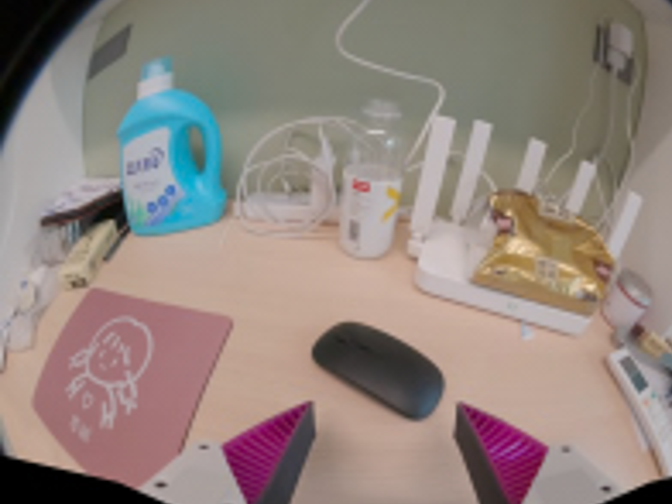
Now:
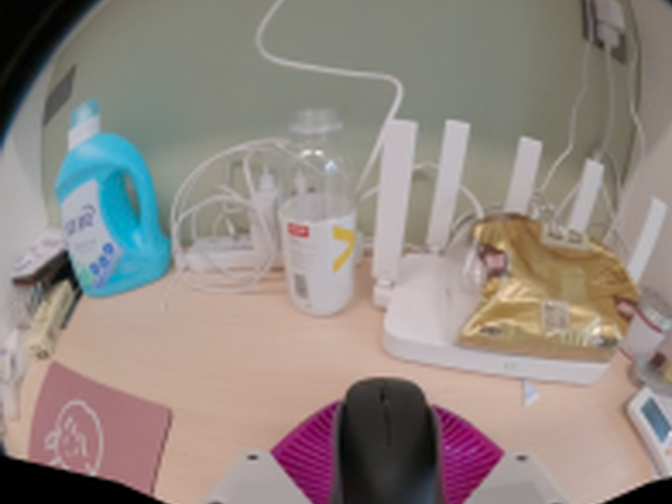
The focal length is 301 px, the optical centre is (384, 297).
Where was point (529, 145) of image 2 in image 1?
[536, 144]
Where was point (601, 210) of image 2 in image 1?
[597, 206]
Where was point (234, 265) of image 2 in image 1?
[289, 217]
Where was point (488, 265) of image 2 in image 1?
[499, 225]
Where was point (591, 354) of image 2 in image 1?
[575, 305]
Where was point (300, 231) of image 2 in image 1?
[362, 186]
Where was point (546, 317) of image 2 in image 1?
[540, 269]
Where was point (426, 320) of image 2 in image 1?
[449, 265]
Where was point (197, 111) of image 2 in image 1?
[266, 85]
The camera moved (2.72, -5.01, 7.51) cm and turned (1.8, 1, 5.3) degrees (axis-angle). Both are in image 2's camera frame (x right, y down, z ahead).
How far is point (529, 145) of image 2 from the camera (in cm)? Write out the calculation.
In image 1: (536, 144)
Lens distortion: too large to triangulate
Depth by eye ≈ 23.5 cm
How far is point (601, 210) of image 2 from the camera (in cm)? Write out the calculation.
In image 1: (597, 206)
Lens distortion: too large to triangulate
Depth by eye ≈ 34.3 cm
